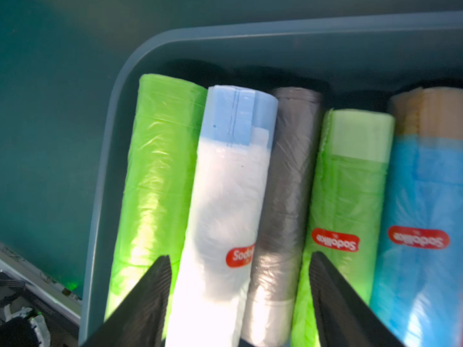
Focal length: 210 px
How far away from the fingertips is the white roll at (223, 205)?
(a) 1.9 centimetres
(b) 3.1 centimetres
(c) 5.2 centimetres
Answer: (b) 3.1 centimetres
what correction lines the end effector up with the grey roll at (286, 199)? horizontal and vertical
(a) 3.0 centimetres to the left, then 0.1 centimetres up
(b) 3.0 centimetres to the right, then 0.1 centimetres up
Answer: (b) 3.0 centimetres to the right, then 0.1 centimetres up
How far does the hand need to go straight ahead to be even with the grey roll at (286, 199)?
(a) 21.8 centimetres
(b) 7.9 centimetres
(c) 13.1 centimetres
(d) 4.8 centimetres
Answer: (d) 4.8 centimetres
